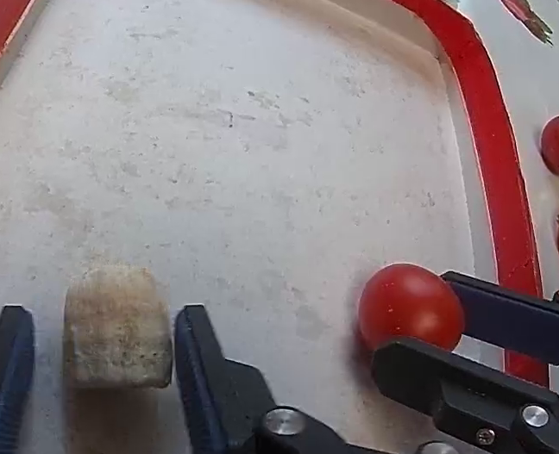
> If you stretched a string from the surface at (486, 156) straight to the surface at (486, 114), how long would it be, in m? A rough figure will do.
about 0.02 m
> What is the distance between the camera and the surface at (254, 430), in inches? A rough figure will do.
about 3 in
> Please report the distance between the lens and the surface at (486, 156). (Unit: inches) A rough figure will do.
about 9 in
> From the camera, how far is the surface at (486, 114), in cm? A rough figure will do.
about 24 cm
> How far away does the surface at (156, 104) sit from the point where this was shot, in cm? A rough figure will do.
about 17 cm
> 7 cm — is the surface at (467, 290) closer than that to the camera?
nope
